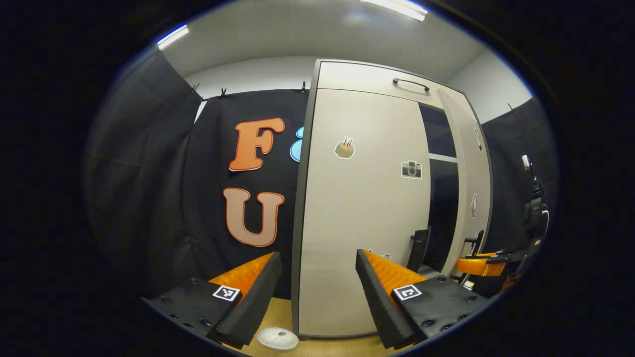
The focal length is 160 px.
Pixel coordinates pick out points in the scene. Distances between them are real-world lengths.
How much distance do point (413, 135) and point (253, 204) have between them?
0.685 m

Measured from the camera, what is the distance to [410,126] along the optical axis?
0.292m

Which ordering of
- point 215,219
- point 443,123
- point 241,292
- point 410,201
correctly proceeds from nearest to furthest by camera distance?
point 241,292
point 410,201
point 443,123
point 215,219

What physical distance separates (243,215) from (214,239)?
26.5 centimetres

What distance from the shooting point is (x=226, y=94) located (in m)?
0.843

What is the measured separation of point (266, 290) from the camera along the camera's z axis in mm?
89

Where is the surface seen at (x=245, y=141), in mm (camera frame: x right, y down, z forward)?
(-363, -229, 728)

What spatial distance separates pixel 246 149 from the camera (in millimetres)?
720

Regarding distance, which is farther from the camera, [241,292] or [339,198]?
[339,198]

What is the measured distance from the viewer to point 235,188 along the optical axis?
0.697 metres

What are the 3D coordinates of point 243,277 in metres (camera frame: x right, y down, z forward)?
(-0.055, 0.082, 0.088)

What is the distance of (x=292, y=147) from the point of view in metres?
0.723

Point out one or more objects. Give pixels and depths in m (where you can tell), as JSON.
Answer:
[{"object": "white round disc", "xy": [277, 338]}, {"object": "shoe cabinet", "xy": [362, 208], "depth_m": 0.275}, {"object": "square black-and-white markers", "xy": [227, 293]}]

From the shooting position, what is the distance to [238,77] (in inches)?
38.45

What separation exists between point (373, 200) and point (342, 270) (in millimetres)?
168

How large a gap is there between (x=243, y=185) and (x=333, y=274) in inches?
23.91

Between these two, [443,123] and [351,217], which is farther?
[443,123]

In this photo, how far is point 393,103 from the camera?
0.305m
